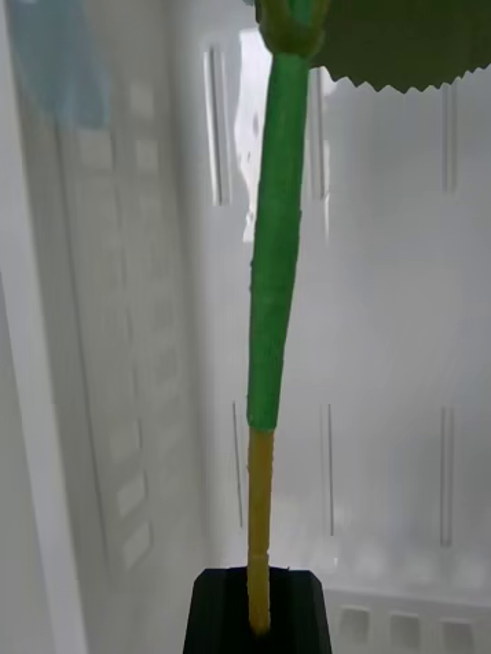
How far is the spot at 216,36 from the spot at 475,235? [m] Roughly is fine. Digits only. Answer: 0.16
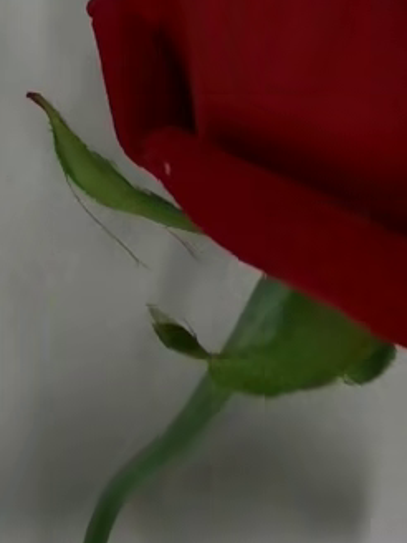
How far is the spot at 12,500 from the spot at 174,484? [m] Roughly is fine. Digits only. Answer: 0.03
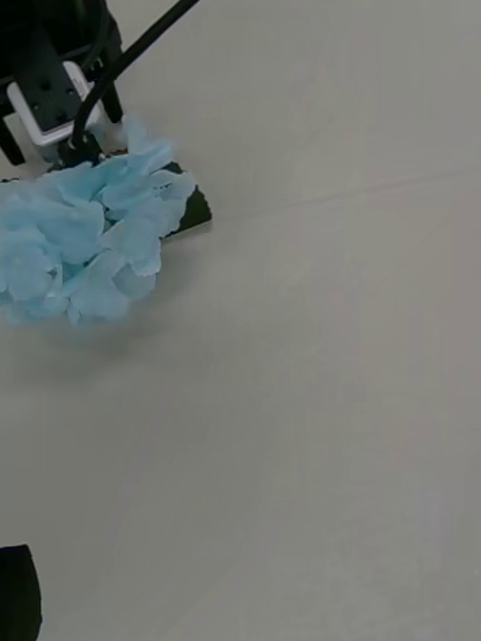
How far is the blue flower @ 69,237 from the spot at 291,121? [m] Roughly is fine. Digits only. Answer: 0.20
